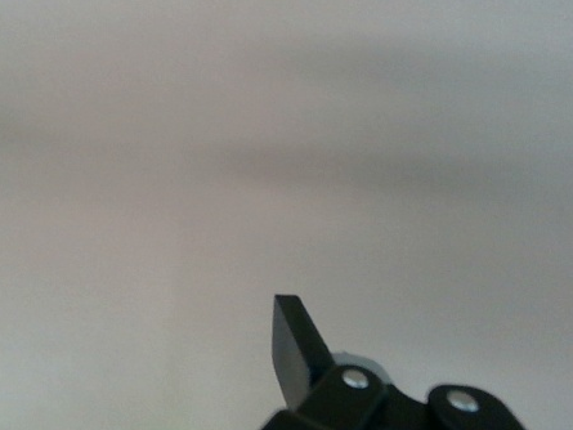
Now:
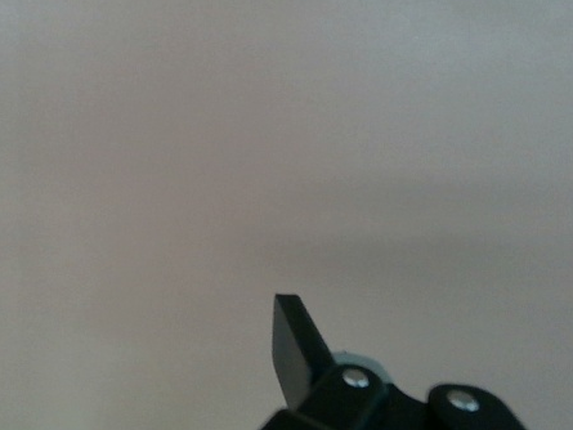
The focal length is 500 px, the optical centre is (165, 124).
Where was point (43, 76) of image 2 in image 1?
[225, 88]
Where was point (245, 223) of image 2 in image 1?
[436, 262]
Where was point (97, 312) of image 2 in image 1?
[255, 334]
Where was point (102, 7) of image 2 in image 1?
[308, 9]
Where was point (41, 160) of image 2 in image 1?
[213, 180]
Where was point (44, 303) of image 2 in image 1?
[199, 321]
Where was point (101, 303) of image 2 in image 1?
[260, 326]
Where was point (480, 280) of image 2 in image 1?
out of view
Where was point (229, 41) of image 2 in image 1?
[461, 62]
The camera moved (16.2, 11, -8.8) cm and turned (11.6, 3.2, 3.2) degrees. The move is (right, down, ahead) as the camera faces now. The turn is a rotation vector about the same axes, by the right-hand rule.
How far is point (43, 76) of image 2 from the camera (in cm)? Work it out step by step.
Same point in image 1: (225, 88)
Lens distortion: small
Corrected for the turn = (225, 88) rotated by (-11.6, -3.2, -3.2) degrees = (198, 187)
Parallax in x = 198 − 43 = 155 px
Pixels from centre = 198 − 165 = 33 px
Depth = (focal length × move right − pixels from centre × move ahead) / parallax = (500 × 16.2 − 33 × (-8.8)) / 155 = (8100 − (-290.4)) / 155 = 8390.4 / 155 = 54.1 cm
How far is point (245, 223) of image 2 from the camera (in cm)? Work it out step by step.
Same point in image 1: (436, 262)
Lens distortion: small
Corrected for the turn = (436, 262) rotated by (-11.6, -3.2, -3.2) degrees = (430, 357)
Parallax in x = 430 − 245 = 185 px
Pixels from centre = 430 − 165 = 265 px
Depth = (focal length × move right − pixels from centre × move ahead) / parallax = (500 × 16.2 − 265 × (-8.8)) / 185 = (8100 − (-2332)) / 185 = 10432 / 185 = 56.4 cm
